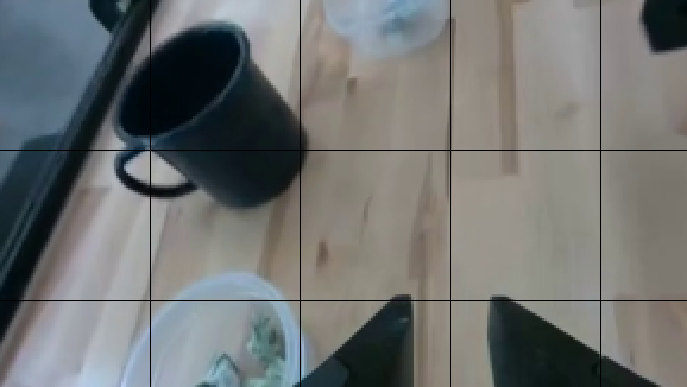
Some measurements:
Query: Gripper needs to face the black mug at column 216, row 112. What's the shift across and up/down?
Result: 4.8 inches to the left, then 1.2 inches up
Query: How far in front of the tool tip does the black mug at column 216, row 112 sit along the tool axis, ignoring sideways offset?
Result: 7.2 inches
